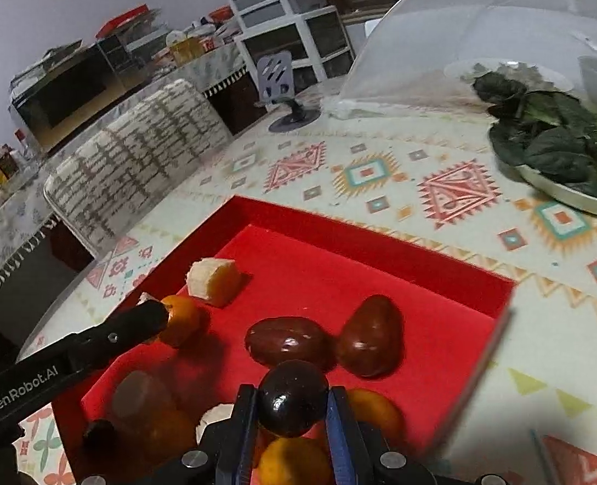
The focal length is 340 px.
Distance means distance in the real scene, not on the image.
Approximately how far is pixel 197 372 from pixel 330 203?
0.179 m

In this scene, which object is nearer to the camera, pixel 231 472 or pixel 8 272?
pixel 231 472

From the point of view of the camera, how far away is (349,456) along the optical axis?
0.073m

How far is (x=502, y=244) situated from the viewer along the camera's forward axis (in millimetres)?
201

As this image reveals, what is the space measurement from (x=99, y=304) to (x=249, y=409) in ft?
0.973

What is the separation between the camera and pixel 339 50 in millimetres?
1315

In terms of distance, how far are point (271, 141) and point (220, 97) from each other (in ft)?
3.676

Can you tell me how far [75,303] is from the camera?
1.113ft

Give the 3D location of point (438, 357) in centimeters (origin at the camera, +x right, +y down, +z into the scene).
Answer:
(7.4, 5.7, 15.8)

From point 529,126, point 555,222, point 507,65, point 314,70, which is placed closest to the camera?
point 555,222

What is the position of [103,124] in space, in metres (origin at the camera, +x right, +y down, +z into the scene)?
(-0.695, -0.467, 1.038)

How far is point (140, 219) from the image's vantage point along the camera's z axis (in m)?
0.430

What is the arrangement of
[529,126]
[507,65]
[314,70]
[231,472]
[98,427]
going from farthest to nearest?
[314,70]
[507,65]
[529,126]
[98,427]
[231,472]

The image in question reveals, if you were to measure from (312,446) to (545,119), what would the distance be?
295 mm

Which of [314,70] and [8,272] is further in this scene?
[314,70]

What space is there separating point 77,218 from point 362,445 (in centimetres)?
63.3

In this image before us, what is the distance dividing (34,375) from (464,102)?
1.501ft

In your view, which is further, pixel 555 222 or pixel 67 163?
pixel 67 163

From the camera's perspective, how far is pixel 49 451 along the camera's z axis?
186mm

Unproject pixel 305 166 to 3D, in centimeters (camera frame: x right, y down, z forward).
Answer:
(0.8, -8.4, 36.4)

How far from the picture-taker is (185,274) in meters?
0.271

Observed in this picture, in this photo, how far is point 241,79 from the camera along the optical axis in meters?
1.458

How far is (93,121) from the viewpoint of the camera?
1.049 metres
